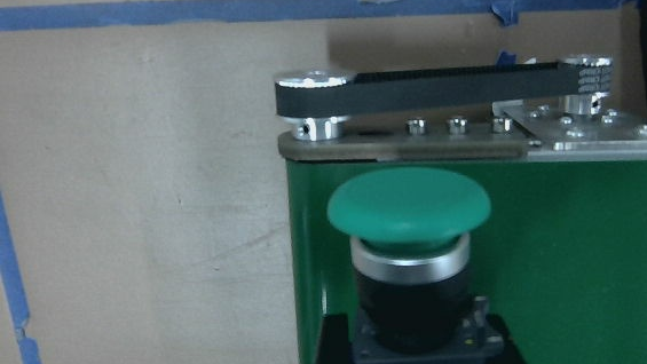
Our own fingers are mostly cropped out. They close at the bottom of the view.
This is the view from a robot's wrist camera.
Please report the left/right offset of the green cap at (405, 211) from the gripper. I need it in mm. 3 to the left
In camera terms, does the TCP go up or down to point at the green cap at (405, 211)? up
